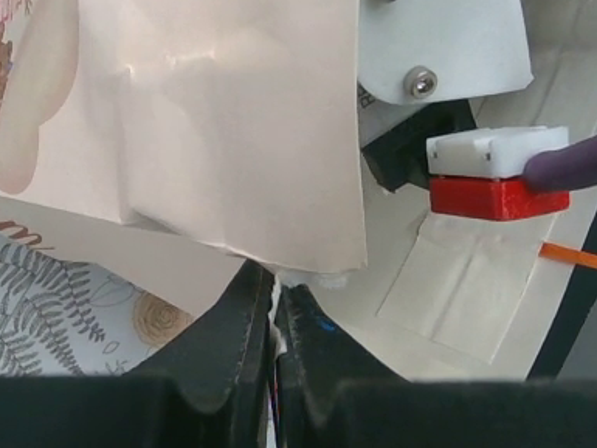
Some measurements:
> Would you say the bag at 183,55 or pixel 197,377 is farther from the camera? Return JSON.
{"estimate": "bag at 183,55"}
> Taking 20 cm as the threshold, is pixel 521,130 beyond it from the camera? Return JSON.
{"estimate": false}
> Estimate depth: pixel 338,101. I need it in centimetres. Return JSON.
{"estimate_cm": 9.5}
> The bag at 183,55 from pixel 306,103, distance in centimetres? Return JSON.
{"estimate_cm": 2.9}
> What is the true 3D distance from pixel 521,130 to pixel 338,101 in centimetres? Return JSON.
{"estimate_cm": 3.5}
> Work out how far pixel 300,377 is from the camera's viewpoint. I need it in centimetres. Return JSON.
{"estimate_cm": 7.8}
